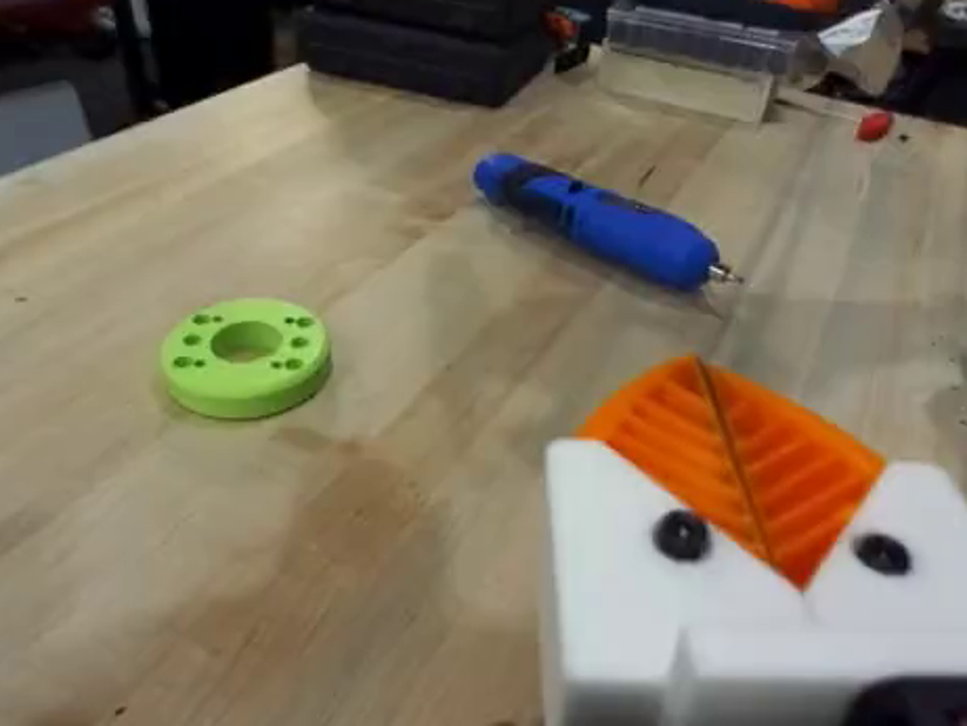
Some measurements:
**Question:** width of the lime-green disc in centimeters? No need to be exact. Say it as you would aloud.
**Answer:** Nine centimetres

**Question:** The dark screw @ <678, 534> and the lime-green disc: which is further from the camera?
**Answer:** The lime-green disc

